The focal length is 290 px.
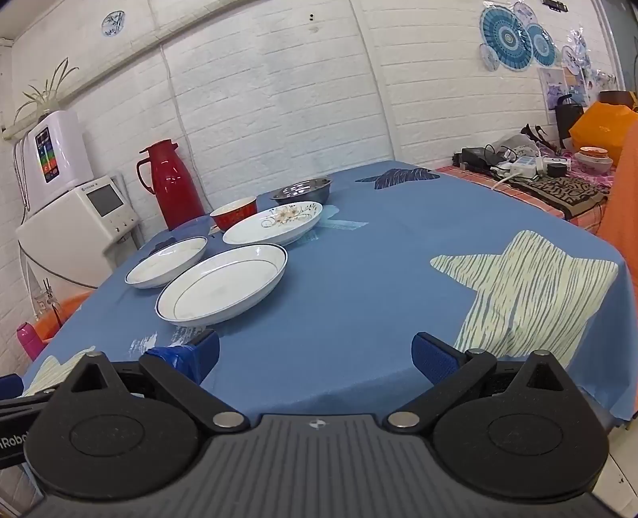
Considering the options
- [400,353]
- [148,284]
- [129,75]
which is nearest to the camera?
[400,353]

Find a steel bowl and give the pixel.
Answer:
(303, 189)

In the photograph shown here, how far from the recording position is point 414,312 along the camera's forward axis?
9.84 inches

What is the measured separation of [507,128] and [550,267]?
1094 mm

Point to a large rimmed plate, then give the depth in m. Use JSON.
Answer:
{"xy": [223, 283], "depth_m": 0.386}

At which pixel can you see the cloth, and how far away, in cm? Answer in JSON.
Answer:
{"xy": [528, 287], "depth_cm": 22.1}

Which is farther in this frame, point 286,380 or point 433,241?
point 433,241

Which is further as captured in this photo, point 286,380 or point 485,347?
point 286,380

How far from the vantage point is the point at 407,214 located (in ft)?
1.500

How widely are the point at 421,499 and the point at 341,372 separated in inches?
7.17

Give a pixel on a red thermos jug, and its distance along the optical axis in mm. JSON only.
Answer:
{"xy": [169, 184], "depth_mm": 840}

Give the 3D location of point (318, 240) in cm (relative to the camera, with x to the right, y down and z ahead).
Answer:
(-0.1, -2.9, 46.1)

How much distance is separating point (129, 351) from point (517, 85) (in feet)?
4.985

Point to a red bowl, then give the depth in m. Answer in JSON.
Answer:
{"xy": [234, 212], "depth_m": 0.587}

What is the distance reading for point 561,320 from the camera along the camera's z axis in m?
0.186

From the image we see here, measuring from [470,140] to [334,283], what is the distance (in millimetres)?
1008

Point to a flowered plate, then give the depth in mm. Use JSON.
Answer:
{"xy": [272, 221], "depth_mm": 580}

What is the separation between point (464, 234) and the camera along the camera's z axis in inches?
13.70

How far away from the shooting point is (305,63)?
84.4cm

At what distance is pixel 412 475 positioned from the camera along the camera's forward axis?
0.131ft

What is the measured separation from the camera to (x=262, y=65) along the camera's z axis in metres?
0.830

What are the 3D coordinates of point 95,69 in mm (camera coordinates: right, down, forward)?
(-820, -695, 691)

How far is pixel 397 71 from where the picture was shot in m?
0.878
